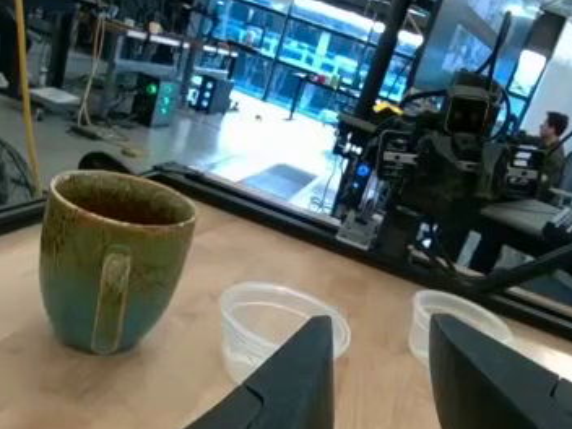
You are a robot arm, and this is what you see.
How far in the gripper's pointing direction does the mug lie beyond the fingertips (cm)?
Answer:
20.6 cm
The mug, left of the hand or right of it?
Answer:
left
